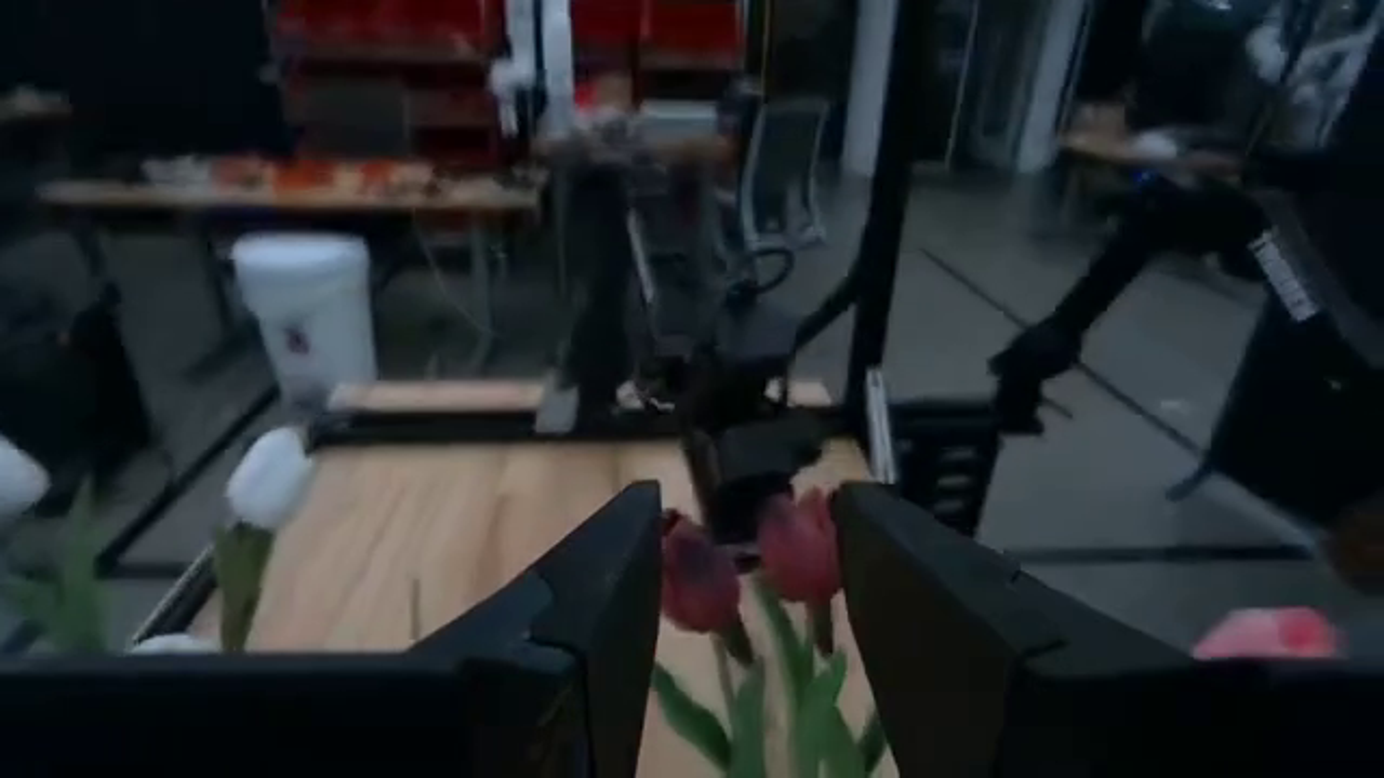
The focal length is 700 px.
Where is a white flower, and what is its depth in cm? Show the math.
Location: (267, 487)
Opposite edges: (248, 524), (294, 431)
Size in the image = sqrt((294 - 248)^2 + (524 - 431)^2) = 104 px
True size: about 4.9 cm
Distance from the camera = focal length * true size / size in the image = 700 * 4.9 / 104 = 33.0 cm
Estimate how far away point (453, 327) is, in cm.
345.1
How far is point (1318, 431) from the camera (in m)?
2.114
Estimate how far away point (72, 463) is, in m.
2.159
